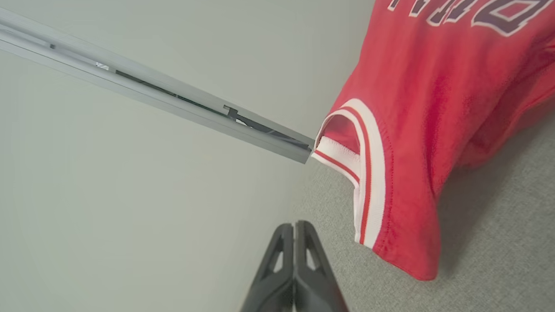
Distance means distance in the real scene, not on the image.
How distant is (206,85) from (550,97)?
675mm

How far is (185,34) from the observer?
715mm

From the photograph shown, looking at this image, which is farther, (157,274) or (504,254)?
(157,274)

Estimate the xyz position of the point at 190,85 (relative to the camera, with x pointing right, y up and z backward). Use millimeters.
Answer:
(-200, 159, -746)

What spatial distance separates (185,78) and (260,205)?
36.5 cm

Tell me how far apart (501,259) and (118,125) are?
795 mm

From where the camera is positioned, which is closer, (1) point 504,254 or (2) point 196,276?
(1) point 504,254

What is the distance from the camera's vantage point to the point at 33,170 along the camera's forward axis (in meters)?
0.753

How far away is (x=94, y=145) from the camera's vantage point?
76.0 centimetres

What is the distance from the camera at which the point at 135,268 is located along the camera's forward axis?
86.4 centimetres

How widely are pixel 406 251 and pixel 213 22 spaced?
0.668 metres

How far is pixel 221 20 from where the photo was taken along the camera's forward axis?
71.3 centimetres

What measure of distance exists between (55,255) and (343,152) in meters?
0.910

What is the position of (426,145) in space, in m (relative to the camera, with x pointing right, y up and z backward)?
(0.088, 0.006, -0.180)

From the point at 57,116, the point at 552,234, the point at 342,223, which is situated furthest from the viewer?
the point at 57,116

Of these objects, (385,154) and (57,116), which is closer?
(385,154)

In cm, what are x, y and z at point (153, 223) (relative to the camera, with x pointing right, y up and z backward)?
(-34.0, -18.4, -83.5)

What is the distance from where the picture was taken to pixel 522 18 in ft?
0.578

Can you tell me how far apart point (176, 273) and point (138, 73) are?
1.804 feet

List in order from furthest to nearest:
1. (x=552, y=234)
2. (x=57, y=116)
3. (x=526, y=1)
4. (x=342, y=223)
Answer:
(x=57, y=116), (x=342, y=223), (x=526, y=1), (x=552, y=234)

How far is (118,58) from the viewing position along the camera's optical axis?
71.5cm

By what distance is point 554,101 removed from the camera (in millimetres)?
171

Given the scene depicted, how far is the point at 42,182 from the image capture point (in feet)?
2.518
